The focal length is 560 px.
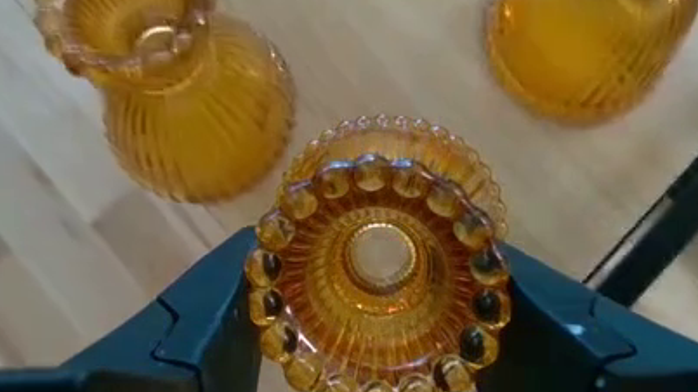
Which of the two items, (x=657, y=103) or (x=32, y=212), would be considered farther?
(x=32, y=212)

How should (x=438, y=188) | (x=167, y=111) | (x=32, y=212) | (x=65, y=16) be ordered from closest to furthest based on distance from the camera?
(x=438, y=188) → (x=65, y=16) → (x=167, y=111) → (x=32, y=212)

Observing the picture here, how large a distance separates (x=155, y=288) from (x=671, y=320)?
310mm

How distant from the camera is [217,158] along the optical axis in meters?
0.18

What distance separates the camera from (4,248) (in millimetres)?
329

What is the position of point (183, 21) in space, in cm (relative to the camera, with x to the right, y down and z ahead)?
(-3.6, -3.8, 11.7)

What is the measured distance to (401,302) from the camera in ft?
0.29

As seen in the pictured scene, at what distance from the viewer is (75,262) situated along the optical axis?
0.33m

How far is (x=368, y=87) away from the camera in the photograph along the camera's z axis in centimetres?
20.6

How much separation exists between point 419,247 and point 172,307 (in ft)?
0.12

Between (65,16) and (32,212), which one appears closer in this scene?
(65,16)

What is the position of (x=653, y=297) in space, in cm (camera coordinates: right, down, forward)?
(18.3, 6.0, 35.6)

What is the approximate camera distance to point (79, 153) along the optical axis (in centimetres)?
33.9

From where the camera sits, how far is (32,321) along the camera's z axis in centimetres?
32.7

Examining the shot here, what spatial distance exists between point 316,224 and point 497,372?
0.112 feet

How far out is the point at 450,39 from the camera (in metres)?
0.21

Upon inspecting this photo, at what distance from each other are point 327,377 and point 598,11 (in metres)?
0.15

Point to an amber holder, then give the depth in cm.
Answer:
[381, 273], 8.8 cm
